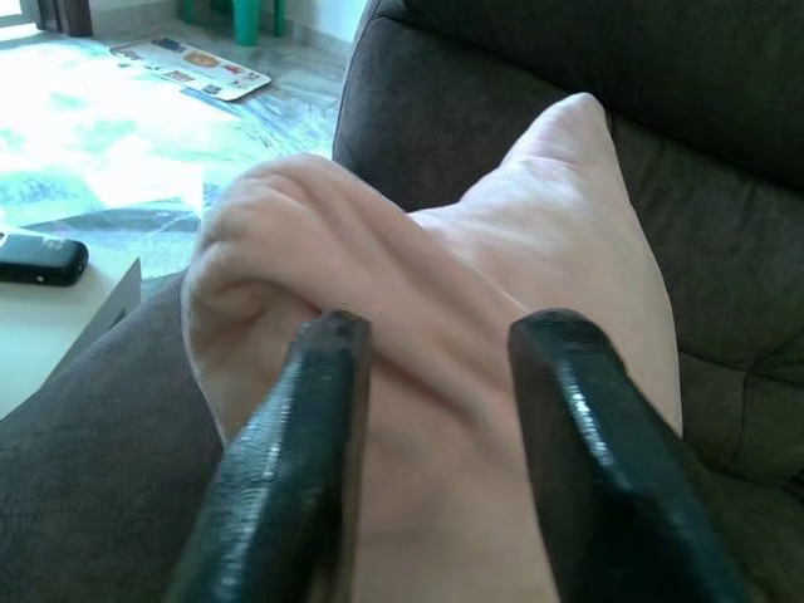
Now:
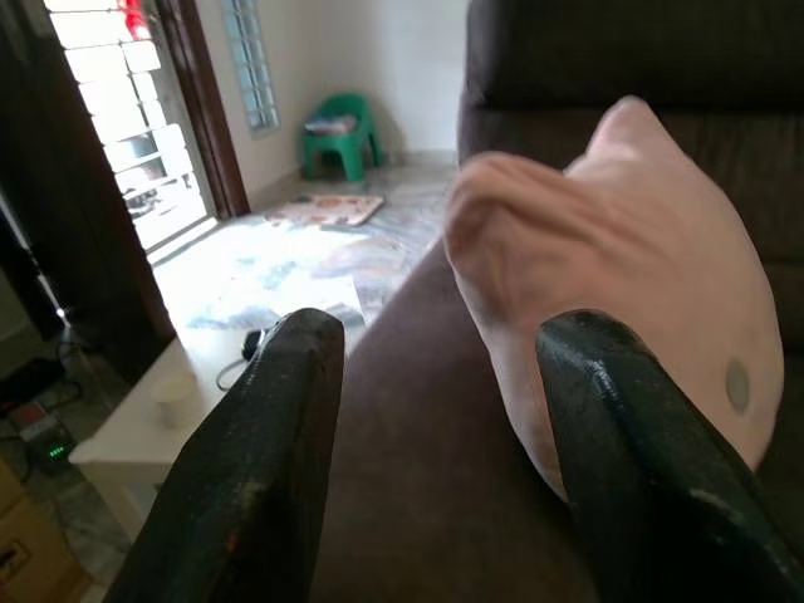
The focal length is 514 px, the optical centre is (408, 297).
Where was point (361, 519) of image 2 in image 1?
out of view
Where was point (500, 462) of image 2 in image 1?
out of view
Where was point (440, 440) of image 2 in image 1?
out of view
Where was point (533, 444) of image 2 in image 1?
out of view
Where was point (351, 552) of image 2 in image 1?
out of view
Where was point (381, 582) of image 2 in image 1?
out of view
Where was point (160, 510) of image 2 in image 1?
on the gripper
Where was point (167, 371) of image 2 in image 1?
out of view
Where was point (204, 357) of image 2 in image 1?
out of view
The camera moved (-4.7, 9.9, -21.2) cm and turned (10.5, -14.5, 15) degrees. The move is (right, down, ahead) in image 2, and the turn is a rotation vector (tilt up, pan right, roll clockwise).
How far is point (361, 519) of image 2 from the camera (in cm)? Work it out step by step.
In image 1: out of view, so can't triangulate
Depth ≈ 35.0 cm
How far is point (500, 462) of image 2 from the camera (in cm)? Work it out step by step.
In image 1: out of view, so can't triangulate
Depth ≈ 40.0 cm
